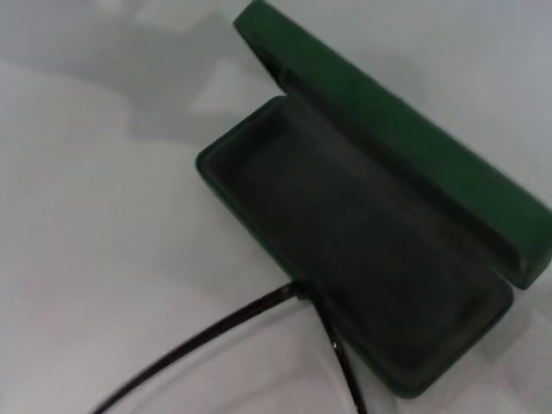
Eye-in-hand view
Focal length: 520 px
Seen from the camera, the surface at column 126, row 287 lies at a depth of 10 inches.
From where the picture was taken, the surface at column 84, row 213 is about 11 inches away.
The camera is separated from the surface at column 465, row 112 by 11 inches.
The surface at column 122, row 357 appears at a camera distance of 9 inches.
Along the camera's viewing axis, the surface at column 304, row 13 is 13 inches out.
